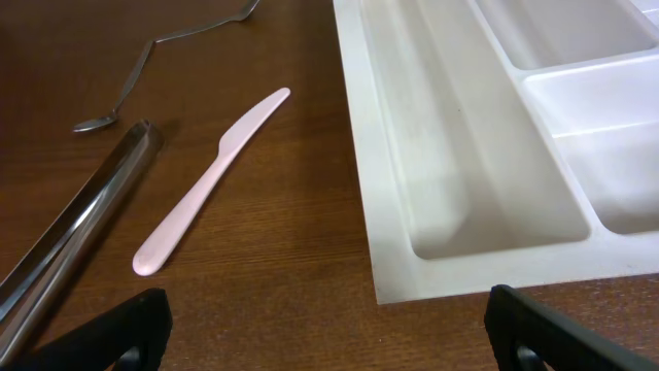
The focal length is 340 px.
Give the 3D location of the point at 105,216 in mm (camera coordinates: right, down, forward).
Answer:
(-158, 21, 233)

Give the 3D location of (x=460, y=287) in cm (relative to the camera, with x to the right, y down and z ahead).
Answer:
(5.5, 4.3, 14.2)

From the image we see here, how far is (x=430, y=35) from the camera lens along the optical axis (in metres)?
0.285

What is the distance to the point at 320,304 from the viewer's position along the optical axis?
0.188 m

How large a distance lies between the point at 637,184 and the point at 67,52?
1.747 ft

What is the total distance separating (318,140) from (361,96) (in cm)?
6.3

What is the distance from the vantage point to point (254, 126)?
26.2 centimetres

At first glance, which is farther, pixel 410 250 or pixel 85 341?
pixel 410 250

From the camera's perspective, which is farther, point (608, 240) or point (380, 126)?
point (380, 126)

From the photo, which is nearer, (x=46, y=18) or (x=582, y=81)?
(x=582, y=81)

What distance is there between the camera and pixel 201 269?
0.210 metres

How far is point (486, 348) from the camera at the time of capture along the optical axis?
0.164 meters

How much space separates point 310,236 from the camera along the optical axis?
21.0 cm

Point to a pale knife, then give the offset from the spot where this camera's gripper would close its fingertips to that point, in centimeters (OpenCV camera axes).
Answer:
(211, 179), offset (-8.5, -3.9, 14.5)

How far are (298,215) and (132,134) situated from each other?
15.3 cm

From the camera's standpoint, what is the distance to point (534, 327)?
0.242 feet

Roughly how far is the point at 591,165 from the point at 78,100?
1.411 ft

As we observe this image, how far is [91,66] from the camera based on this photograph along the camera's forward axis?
350 millimetres
